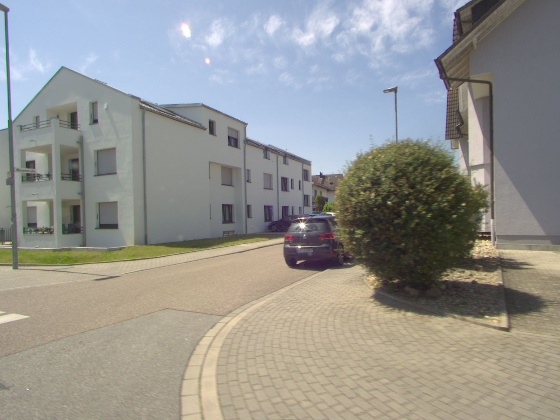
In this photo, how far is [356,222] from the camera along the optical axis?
5629 mm

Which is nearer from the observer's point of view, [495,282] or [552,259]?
[495,282]

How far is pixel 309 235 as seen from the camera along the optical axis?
9.83 m

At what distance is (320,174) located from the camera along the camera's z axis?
75193mm

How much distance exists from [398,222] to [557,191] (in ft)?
31.8

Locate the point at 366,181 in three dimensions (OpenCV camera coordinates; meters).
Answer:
(1.35, -0.42, 5.34)

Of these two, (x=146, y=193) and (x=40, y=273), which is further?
(x=146, y=193)

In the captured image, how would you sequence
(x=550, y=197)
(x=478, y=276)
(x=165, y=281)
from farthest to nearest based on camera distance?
(x=550, y=197), (x=165, y=281), (x=478, y=276)

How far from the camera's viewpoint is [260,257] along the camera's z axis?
13.1 meters

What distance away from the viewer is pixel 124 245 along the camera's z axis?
61.6 feet

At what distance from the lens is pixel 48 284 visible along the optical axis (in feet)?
27.9

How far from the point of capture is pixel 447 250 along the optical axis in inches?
209

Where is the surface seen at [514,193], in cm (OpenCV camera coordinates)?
(823, -56, 1190)

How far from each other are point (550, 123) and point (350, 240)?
33.3 ft

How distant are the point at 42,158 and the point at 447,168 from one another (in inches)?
954

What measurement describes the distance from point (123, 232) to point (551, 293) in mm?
18427

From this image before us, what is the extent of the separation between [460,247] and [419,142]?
5.86 feet

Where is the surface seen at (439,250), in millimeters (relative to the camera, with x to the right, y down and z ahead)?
(2455, 595, 5240)

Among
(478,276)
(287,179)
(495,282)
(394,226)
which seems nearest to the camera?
(394,226)

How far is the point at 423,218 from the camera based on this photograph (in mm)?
5111

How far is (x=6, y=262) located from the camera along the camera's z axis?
12109 millimetres

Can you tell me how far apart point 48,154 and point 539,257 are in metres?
25.3
